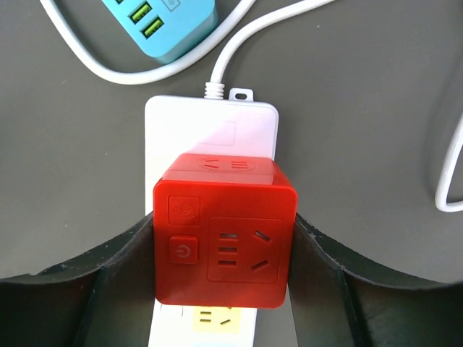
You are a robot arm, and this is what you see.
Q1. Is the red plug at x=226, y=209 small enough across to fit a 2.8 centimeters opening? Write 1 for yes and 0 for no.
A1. 0

